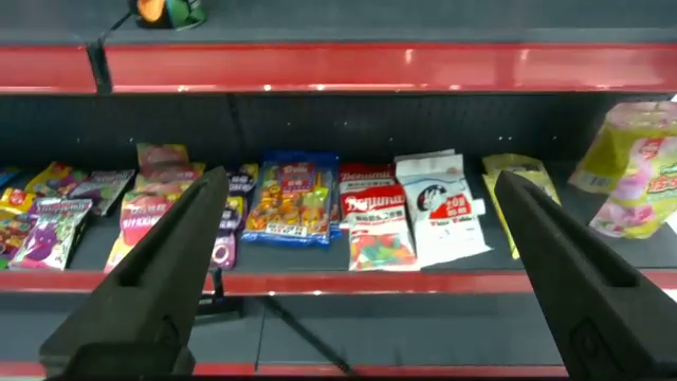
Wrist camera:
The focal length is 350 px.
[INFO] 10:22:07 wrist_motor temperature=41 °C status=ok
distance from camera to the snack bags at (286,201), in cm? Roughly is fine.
~66 centimeters
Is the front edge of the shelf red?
Yes, it's red.
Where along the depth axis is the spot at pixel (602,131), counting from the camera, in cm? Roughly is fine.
~64 centimeters
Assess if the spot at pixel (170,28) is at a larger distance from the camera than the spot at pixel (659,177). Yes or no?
no
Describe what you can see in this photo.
Colorful bags of candy and snacks are spread along a dark store shelf with red edging. Two dark gripper fingers reach in from the lower left and lower right. Part of another shelf is visible above, and there is a dark surface with more red edging below.
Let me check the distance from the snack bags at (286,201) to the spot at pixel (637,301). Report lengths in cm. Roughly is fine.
~61 centimeters
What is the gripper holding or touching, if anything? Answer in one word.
Nothing
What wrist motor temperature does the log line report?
41 °C
